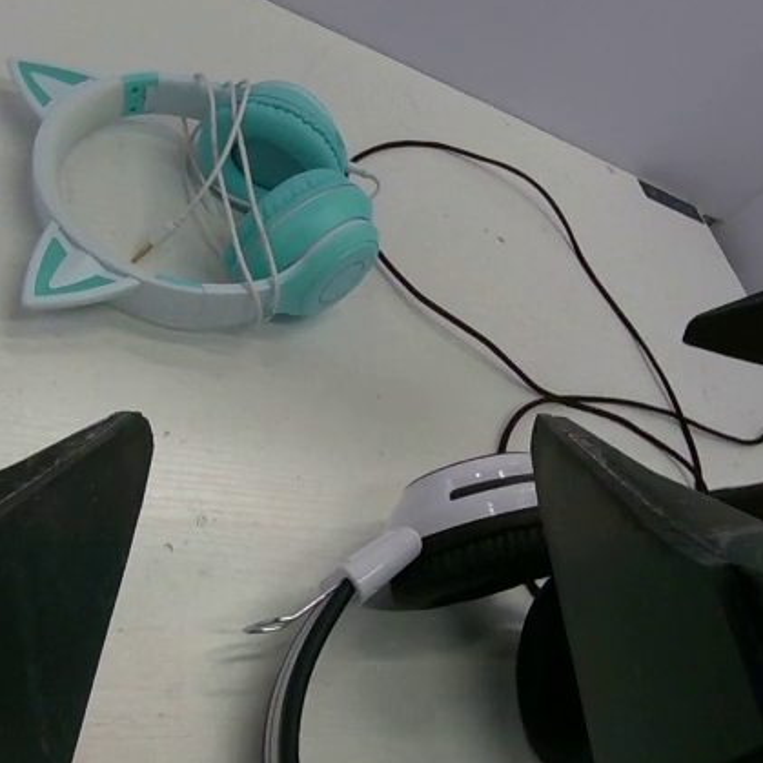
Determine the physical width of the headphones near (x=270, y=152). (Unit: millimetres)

Something like 174 millimetres.

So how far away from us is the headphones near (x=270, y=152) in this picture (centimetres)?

41.9 centimetres or so.

